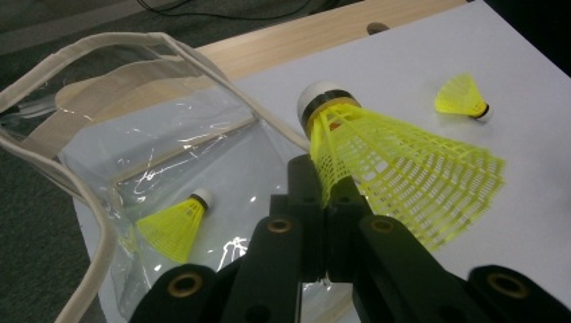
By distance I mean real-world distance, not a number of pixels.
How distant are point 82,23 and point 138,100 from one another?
4.277ft

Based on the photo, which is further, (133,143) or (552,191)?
(552,191)

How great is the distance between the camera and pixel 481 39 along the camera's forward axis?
1.805ft

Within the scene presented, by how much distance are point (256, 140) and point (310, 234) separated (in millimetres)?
327

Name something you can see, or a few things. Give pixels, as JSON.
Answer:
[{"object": "yellow shuttlecock", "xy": [396, 167]}, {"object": "clear plastic bag", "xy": [101, 86]}]

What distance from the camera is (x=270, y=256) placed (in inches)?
2.43

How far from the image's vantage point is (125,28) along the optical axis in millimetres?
1355

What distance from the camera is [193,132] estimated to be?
395 millimetres

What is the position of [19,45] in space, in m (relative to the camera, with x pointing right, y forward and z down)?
(-1.155, 1.259, -0.505)

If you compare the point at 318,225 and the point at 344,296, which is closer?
the point at 318,225

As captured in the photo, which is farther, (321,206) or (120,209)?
(120,209)

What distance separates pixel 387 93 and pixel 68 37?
1.488 meters

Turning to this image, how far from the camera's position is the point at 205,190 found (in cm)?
34.3

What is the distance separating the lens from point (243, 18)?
4.815ft

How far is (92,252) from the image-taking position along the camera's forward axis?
1.066 ft

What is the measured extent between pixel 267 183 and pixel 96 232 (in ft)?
0.679

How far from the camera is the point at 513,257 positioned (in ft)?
1.224

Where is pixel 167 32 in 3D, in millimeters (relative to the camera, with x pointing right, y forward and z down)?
(-559, 1372, -608)
